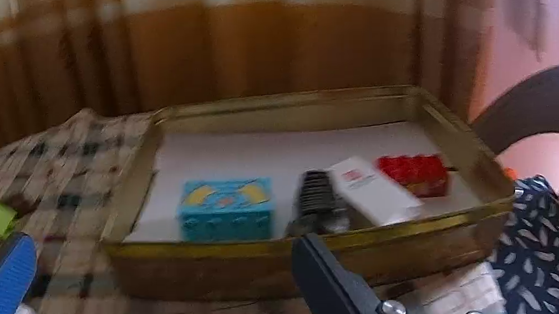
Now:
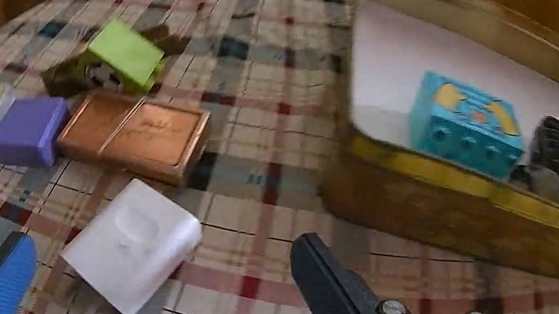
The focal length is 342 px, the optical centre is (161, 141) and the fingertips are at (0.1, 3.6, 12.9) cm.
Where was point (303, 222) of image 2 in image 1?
[106, 304]
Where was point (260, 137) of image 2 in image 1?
[80, 258]
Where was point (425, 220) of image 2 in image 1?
[183, 284]
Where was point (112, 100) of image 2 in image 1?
out of view
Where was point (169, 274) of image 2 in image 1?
out of view
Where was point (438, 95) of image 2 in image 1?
[189, 198]
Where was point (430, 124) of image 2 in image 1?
[183, 220]
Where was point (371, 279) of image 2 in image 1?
out of view
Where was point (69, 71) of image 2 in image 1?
out of view
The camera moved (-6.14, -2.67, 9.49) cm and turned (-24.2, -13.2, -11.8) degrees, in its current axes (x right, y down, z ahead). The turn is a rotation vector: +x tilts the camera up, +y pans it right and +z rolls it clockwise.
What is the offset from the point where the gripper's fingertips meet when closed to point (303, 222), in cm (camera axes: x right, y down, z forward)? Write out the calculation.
Same point in image 1: (106, 304)
Lens distortion: too large to triangulate
Depth by eye ≈ 14.1 cm
Right of the camera ≈ 6.3 cm
Down from the camera ≈ 3.7 cm
Offset = (right, down, depth) - fingertips = (6.3, 3.7, 14.1) - (0.1, 3.6, 12.9) = (6.2, 0.1, 1.2) cm
If I closed now, would that point be between the fingertips? no
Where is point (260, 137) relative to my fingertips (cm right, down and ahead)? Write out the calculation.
Same point in image 1: (80, 258)
Lens distortion: too large to triangulate
Depth by eye ≈ 17.8 cm
Right of the camera = (x - centre x) · depth / focal length = (260 - 161) · 17.8 / 342 = 5.2 cm
Down from the camera = (y - centre y) · depth / focal length = (137 - 141) · 17.8 / 342 = -0.2 cm
Offset = (right, down, depth) - fingertips = (5.2, -0.2, 17.8) - (0.1, 3.6, 12.9) = (5.1, -3.8, 4.9) cm
If I closed now, would that point be between the fingertips? no
